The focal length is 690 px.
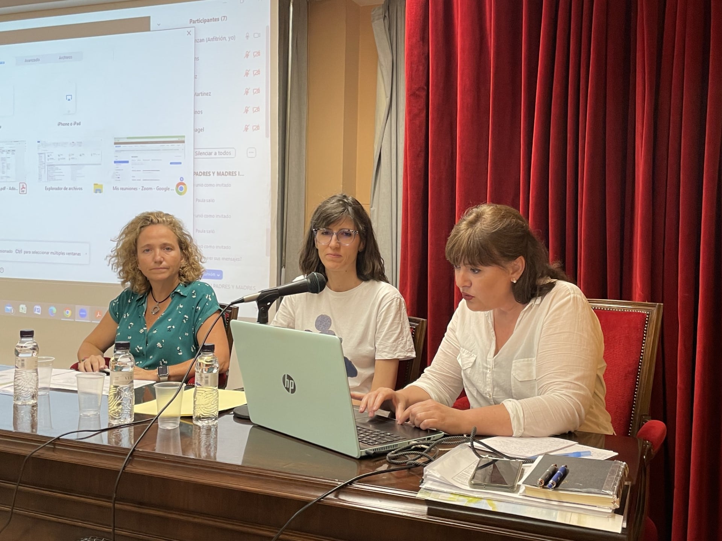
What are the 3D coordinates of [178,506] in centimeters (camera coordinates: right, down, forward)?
(-32, 42, 122)

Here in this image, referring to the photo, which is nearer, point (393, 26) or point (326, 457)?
point (326, 457)

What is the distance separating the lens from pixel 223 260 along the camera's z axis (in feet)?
10.5

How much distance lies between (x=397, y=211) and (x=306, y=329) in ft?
4.20

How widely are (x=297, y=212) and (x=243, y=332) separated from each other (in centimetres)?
222

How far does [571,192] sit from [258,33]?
1.56 metres

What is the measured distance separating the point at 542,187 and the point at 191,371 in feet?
4.44

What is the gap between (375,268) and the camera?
228cm

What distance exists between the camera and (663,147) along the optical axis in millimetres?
2236

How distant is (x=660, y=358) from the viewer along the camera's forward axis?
2.28m

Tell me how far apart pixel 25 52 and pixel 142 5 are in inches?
28.9

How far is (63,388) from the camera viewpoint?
1824mm

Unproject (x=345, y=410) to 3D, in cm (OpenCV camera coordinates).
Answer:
(-3, 25, 122)

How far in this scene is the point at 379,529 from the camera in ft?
3.50

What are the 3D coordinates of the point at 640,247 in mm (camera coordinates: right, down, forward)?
(899, -74, 2223)

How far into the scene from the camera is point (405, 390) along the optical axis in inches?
65.5

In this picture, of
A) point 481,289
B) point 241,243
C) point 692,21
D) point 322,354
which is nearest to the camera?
point 322,354

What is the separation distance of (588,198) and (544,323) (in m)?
0.88

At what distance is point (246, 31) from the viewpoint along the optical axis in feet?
10.1

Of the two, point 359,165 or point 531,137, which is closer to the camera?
point 531,137

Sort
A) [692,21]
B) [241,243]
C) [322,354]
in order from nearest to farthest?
[322,354], [692,21], [241,243]

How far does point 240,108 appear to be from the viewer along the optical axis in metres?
3.13
